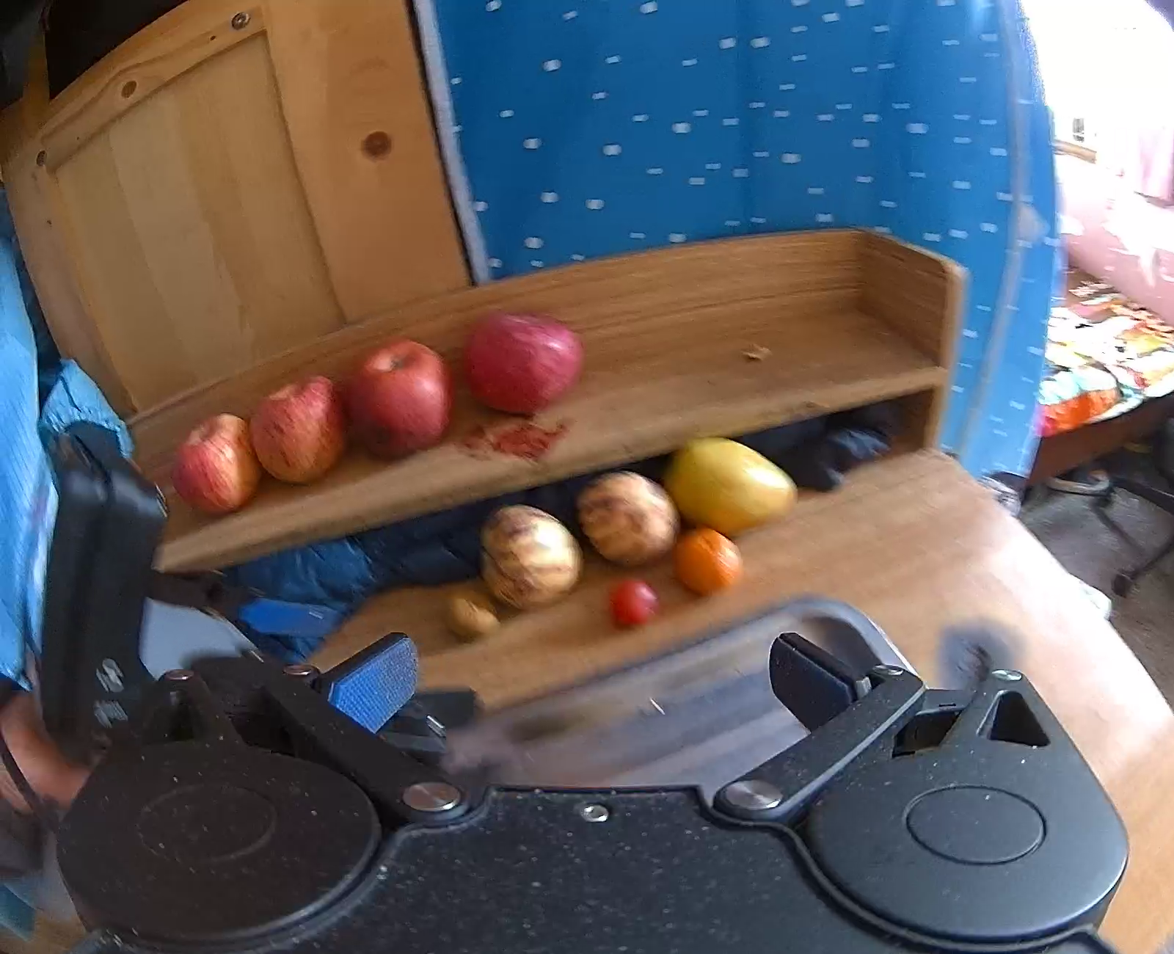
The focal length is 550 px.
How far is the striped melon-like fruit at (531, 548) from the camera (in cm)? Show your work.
True size ≈ 5.3 cm
Endpoints: (531, 507), (531, 607)
Size in pixels = 607 - 507 = 100 px
Distance = focal length × true size / size in pixels = 550 × 5.3 / 100 = 29.1 cm
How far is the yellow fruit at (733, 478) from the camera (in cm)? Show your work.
True size ≈ 4.9 cm
Endpoints: (713, 528), (747, 448)
Size in pixels = √((747 - 713)² + (528 - 448)²) = 87 px
Distance = focal length × true size / size in pixels = 550 × 4.9 / 87 = 31.0 cm
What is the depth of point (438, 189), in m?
0.29
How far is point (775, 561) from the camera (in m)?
0.30
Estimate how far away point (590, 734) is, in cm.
23.6
